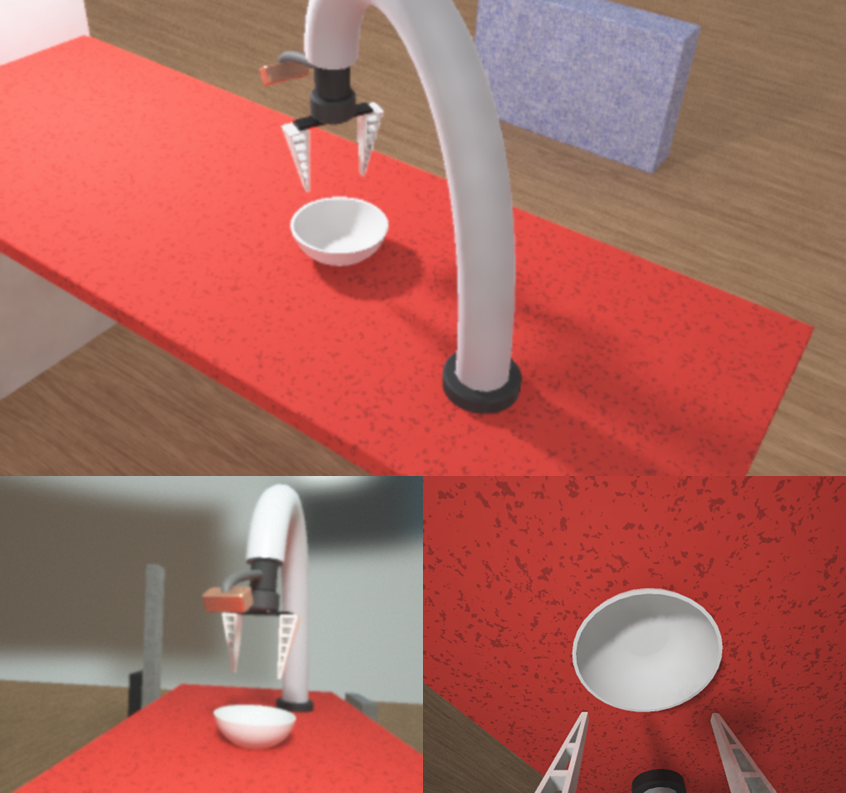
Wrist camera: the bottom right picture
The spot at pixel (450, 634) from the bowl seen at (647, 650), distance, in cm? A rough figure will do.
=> Looks like 20 cm.
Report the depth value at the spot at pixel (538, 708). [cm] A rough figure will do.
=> 29 cm, roughly.
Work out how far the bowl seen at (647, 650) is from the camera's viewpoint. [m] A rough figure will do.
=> I'd say 0.24 m.
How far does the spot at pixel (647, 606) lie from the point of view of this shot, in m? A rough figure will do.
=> Somewhere near 0.21 m.
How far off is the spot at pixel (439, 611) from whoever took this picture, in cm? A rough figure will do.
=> The depth is 22 cm.
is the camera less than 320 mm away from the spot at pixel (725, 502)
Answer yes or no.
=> yes
